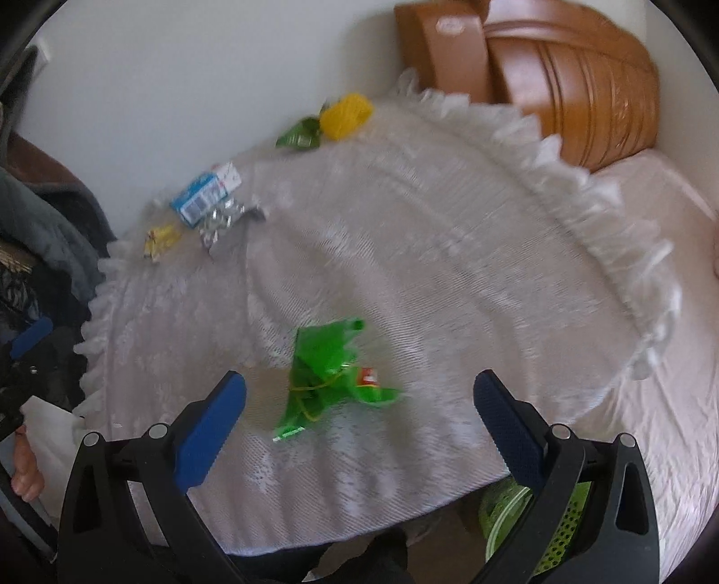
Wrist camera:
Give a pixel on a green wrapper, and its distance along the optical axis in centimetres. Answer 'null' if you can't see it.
(324,364), 14.0 centimetres
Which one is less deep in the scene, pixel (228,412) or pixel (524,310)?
The nearer to the camera, of pixel (228,412) and pixel (524,310), is pixel (228,412).
